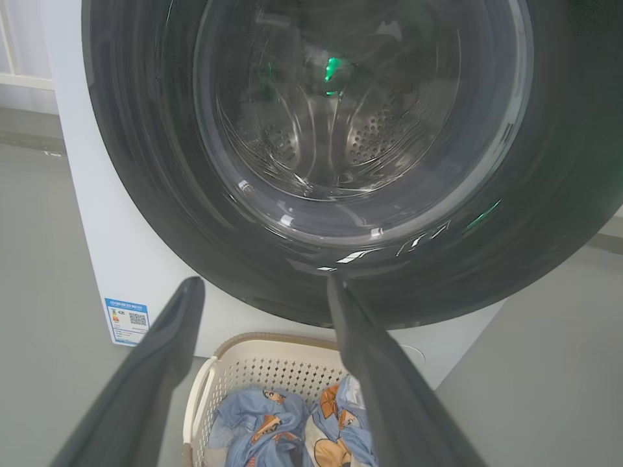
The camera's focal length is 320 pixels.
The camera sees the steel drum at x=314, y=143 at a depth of 39cm.
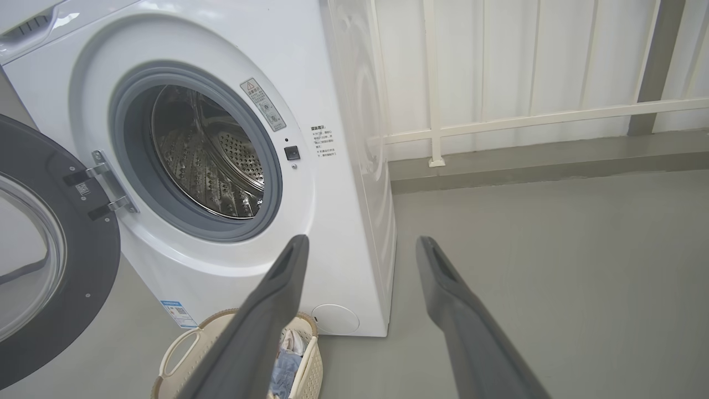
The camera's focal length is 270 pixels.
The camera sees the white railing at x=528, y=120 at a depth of 115cm.
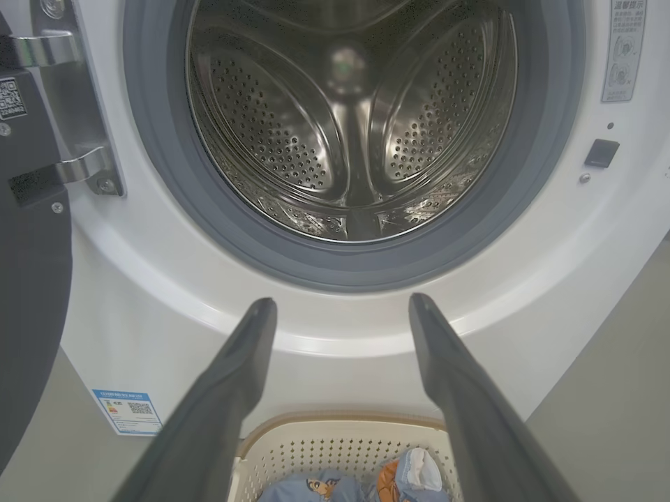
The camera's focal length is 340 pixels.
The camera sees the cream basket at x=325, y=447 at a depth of 43cm.
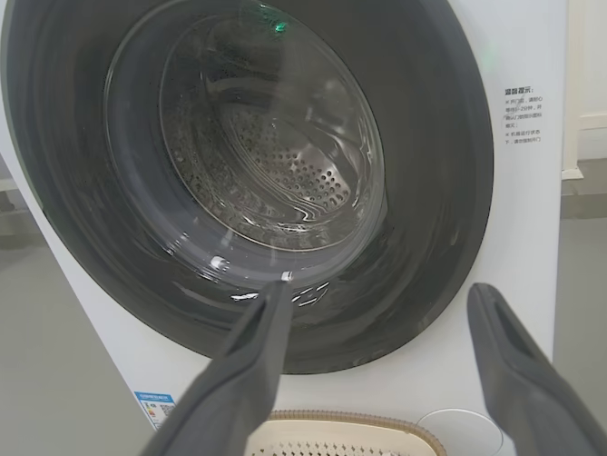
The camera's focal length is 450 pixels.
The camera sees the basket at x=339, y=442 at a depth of 56cm.
